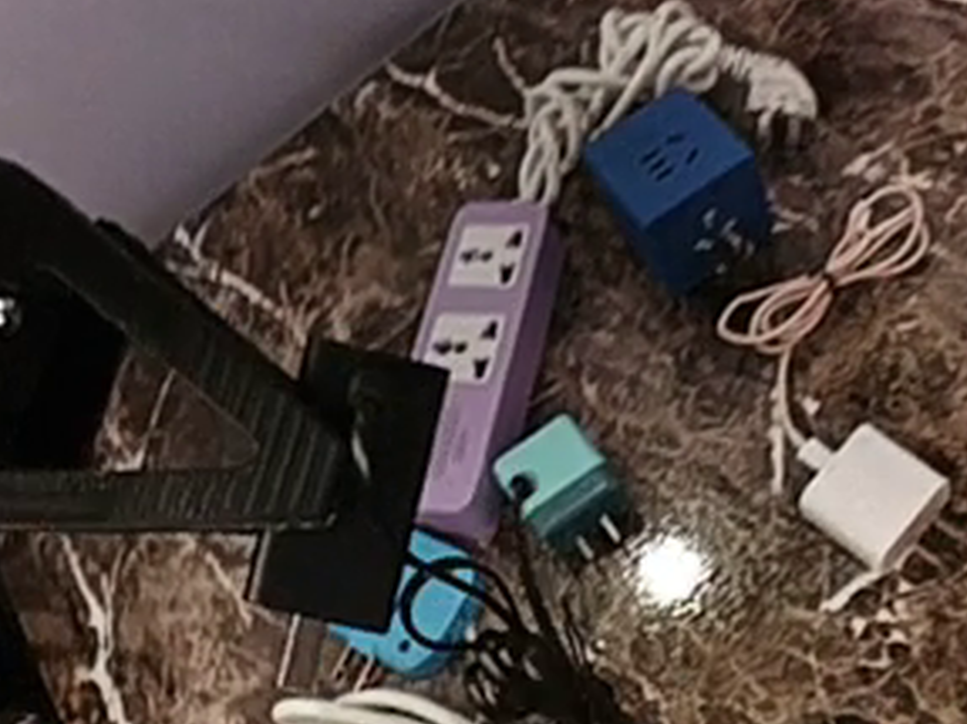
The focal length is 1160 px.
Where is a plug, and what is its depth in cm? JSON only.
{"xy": [672, 170], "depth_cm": 49.1}
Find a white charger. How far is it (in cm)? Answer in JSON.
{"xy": [874, 496], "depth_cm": 40.2}
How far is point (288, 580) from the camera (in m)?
0.189
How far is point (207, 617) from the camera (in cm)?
51.0
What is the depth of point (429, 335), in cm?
52.5
